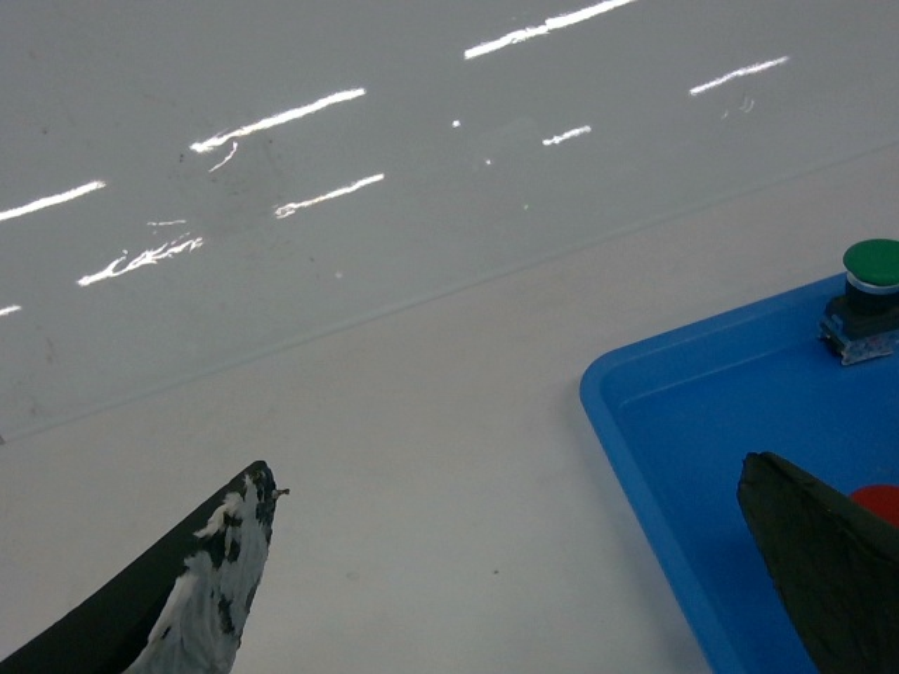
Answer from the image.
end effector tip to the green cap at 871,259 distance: 32.3 cm
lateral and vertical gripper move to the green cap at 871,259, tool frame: right by 22.4 cm and down by 4.7 cm
